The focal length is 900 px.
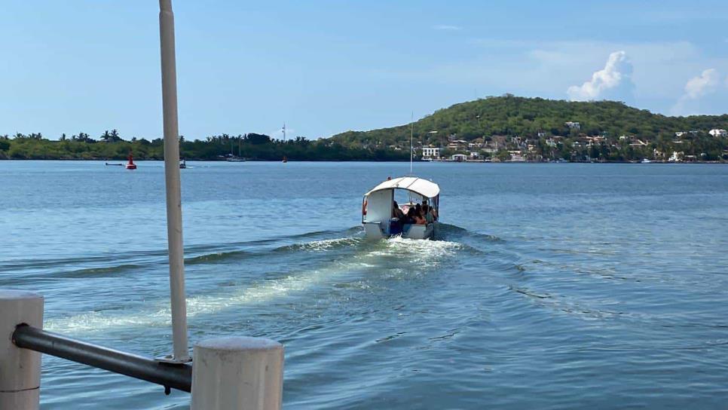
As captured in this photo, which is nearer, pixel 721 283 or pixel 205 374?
pixel 205 374

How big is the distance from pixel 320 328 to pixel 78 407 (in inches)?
247

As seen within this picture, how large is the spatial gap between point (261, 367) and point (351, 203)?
6995 centimetres

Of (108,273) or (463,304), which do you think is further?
(108,273)

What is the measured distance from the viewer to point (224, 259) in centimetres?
2986

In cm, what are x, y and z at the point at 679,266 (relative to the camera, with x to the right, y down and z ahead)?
(1057, 206, 3005)

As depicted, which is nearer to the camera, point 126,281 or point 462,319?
point 462,319

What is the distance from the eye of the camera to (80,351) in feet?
14.0

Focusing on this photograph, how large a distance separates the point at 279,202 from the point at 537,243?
3681cm

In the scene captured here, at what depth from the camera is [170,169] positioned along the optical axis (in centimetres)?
431

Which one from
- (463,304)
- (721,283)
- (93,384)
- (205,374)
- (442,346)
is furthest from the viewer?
(721,283)

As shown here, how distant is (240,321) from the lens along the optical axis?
18109mm

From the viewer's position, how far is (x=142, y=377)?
157 inches

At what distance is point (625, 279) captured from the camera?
26.2m

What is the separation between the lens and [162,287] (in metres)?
23.0

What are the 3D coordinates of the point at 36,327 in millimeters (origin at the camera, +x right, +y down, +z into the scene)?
(-1760, 658, 4820)

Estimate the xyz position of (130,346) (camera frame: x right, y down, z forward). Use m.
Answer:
(-4.03, 2.44, 15.45)

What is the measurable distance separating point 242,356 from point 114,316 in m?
15.9

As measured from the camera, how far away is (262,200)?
7500cm

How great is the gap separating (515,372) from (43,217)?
44.3 metres

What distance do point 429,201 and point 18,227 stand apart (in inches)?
845

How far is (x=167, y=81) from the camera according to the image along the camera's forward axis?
4320mm

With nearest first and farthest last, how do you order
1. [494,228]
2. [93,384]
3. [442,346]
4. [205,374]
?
[205,374]
[93,384]
[442,346]
[494,228]
